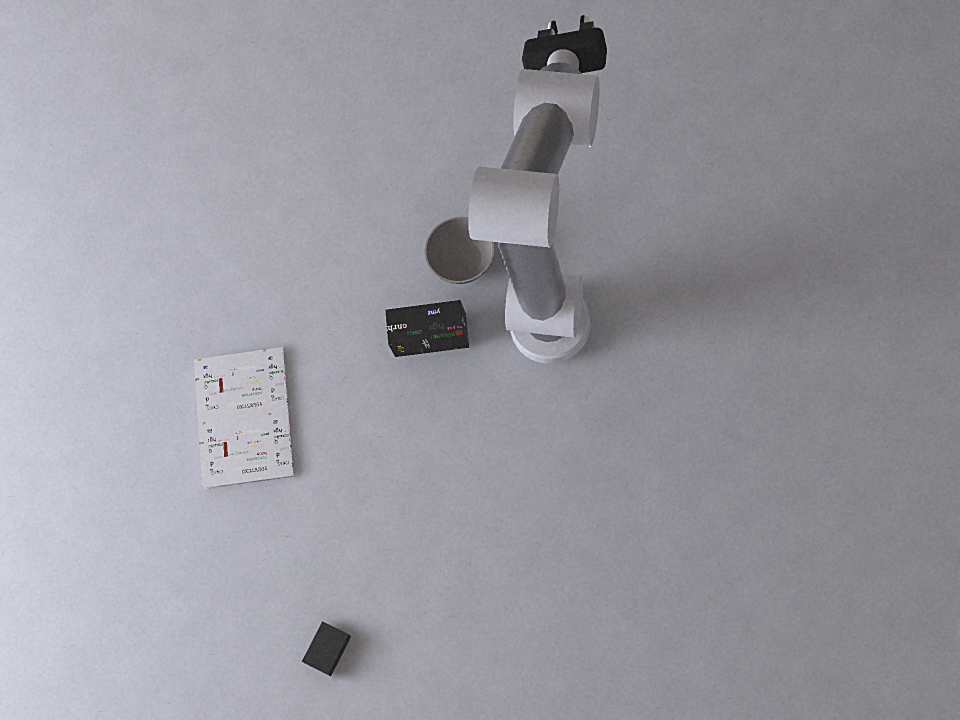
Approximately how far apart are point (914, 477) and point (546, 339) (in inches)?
25.00

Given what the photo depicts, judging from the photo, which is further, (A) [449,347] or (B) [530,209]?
(A) [449,347]

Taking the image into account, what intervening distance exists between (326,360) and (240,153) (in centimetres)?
42.1

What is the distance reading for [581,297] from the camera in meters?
3.19

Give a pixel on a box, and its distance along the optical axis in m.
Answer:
[427, 328], 3.231 m

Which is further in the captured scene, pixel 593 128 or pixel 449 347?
pixel 449 347

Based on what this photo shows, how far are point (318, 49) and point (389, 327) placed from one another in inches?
22.67

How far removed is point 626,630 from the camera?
3.12 metres

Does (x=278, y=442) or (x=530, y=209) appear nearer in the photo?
(x=530, y=209)

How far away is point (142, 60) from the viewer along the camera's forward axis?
3524mm

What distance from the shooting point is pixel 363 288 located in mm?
3344

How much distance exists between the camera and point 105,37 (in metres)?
3.55

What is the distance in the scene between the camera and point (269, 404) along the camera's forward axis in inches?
129.66

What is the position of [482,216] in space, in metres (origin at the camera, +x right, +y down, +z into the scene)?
(0.003, -0.198, 2.689)

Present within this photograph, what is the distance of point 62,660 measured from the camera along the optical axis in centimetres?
321.6

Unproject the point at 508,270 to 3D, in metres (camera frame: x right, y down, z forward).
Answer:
(0.043, -0.134, 2.930)

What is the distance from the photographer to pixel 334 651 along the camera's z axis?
314.3cm

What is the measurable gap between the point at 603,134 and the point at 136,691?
48.21 inches
